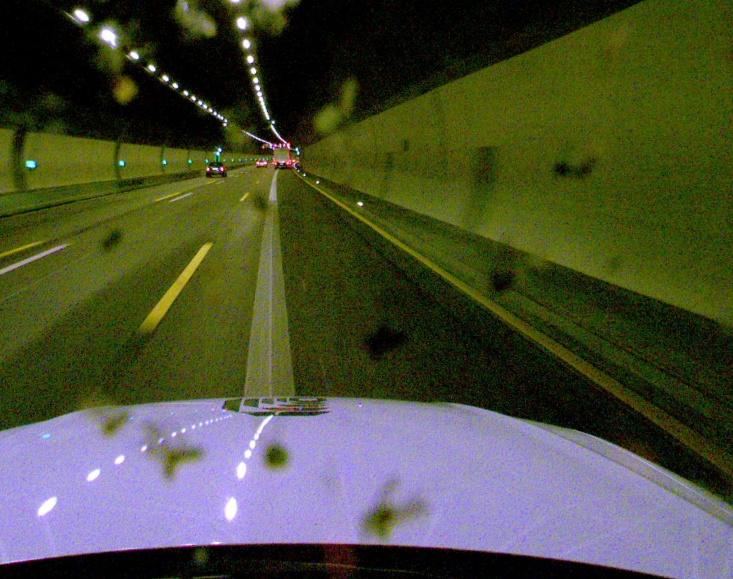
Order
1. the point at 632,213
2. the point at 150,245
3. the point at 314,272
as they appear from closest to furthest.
the point at 632,213, the point at 314,272, the point at 150,245

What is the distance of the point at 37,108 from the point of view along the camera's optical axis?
95.9 feet

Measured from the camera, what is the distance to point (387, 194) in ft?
69.8

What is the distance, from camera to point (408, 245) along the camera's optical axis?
38.0 ft

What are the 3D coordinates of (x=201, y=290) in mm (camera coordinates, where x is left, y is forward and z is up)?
(1940, 7374, -18)

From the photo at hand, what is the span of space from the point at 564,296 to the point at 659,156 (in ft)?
5.79

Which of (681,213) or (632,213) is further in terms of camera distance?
(632,213)

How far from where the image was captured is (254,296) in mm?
7160

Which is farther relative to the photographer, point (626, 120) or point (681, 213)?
point (626, 120)

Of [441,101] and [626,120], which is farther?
[441,101]

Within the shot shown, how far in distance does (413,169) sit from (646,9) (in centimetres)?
1171

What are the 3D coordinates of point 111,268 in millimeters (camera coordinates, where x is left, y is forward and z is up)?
(3556, 8593, 248)

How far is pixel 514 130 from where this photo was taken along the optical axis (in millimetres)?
10800

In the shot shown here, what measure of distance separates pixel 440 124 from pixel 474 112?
2.44 metres

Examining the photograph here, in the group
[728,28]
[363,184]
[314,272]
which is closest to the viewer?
[728,28]

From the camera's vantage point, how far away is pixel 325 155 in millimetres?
49688

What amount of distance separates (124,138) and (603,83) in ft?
156

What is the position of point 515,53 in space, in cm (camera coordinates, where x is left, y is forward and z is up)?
(-228, 995, 362)

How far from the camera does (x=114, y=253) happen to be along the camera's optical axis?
397 inches

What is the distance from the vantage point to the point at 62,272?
8.27 m

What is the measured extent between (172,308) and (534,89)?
634 centimetres

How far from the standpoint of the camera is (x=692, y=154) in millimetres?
6558

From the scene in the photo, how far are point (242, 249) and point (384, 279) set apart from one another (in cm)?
336
